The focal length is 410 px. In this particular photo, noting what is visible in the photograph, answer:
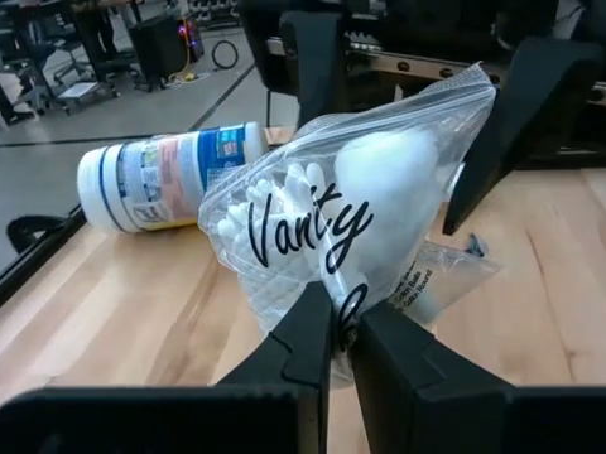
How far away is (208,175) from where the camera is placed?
1.445 ft

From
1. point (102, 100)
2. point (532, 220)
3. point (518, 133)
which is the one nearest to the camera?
point (518, 133)

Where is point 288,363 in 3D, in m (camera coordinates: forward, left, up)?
(0.065, 0.002, -0.022)

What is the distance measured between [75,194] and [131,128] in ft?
3.167

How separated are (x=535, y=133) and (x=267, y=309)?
0.125 metres

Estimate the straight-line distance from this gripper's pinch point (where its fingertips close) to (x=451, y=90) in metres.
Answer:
0.065

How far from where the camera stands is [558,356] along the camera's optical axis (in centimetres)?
29.4

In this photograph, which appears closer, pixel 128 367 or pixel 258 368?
pixel 258 368

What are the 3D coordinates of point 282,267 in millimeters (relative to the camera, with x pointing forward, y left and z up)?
(111, 6, -11)

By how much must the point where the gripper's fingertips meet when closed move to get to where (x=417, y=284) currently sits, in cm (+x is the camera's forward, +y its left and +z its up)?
(0.2, -2.1, 0.4)

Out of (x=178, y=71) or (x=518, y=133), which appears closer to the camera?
(x=518, y=133)

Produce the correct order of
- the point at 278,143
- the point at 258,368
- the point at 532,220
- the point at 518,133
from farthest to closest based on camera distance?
the point at 278,143
the point at 532,220
the point at 518,133
the point at 258,368

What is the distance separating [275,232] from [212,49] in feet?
16.063

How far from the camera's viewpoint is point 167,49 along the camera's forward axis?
395.0cm

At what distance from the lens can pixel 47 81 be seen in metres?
3.809

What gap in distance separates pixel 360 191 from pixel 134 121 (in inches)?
142.71

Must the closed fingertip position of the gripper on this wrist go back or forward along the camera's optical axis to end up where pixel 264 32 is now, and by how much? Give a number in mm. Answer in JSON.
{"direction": "forward", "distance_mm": 98}

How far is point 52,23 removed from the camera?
3.751 metres

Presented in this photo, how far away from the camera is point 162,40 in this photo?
3.887 meters

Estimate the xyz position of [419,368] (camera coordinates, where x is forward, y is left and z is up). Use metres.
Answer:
(0.063, -0.018, -0.022)

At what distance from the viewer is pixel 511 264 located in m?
0.375

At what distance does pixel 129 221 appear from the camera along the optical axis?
464 mm

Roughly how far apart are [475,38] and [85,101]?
440.6 cm

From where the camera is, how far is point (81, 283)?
1.465 ft

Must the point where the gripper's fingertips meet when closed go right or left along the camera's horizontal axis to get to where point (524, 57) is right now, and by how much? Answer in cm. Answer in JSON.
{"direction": "right", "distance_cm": 7.0}

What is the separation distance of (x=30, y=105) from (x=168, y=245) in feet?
13.907

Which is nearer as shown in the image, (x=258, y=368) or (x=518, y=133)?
(x=258, y=368)
